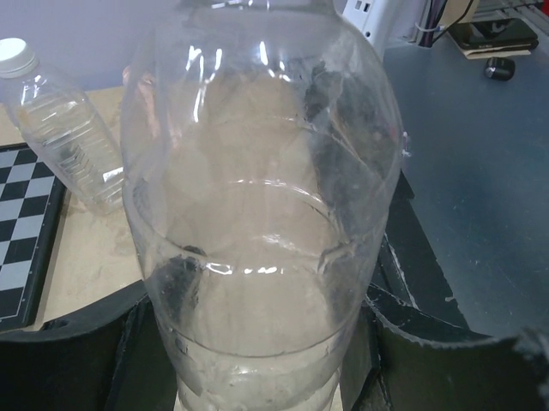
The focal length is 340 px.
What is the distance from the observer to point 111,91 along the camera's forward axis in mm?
648

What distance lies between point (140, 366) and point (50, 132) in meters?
0.35

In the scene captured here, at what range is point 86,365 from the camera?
0.07m

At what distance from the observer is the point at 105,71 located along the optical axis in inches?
25.36

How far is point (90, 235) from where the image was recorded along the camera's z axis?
1.509 ft

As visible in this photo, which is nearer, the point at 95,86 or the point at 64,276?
the point at 64,276

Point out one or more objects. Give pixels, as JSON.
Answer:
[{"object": "clear bottle", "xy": [257, 240]}]

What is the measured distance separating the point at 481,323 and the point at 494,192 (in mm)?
196

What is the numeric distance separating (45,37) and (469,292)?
0.77m

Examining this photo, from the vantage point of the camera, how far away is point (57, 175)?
1.302 ft

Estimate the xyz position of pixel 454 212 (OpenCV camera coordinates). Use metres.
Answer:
(0.236, 0.006, 0.450)

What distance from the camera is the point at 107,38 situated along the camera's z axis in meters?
0.60

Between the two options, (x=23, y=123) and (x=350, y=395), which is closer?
(x=350, y=395)

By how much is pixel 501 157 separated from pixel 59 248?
65.1 cm

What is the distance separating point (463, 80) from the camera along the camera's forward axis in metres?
0.61

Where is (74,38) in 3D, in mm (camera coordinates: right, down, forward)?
(-368, -303, 591)

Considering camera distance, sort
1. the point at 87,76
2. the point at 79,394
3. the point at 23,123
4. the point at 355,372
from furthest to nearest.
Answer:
the point at 87,76 > the point at 23,123 > the point at 355,372 > the point at 79,394

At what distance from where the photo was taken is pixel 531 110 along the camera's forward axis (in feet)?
1.83
